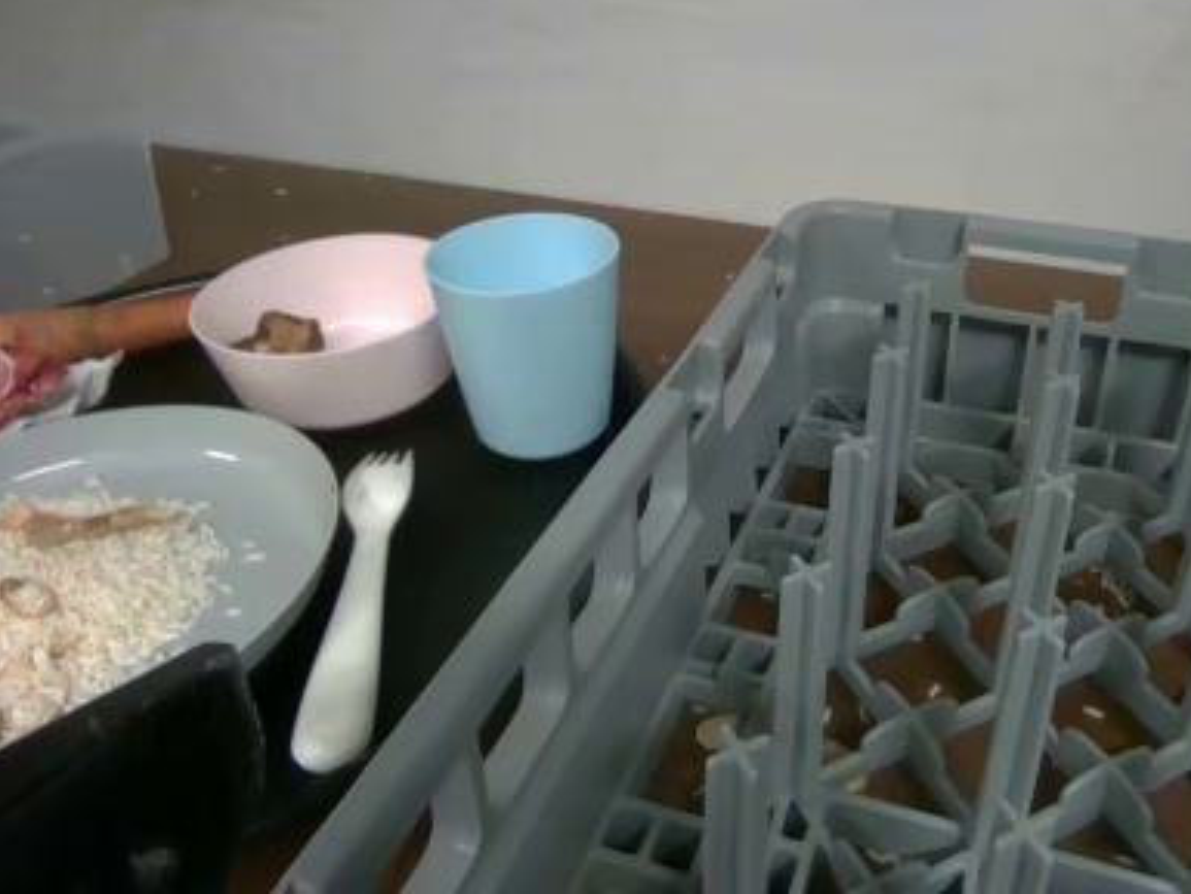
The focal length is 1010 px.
Which would a vertical shutter slit moving right-to-left across the frame expose last, the carrot or the light blue cup?
The carrot.
With image x growing to the right, if the target is the carrot and the gripper is at the light blue cup, is the error (target x minus gripper x) positive or negative?
Negative.
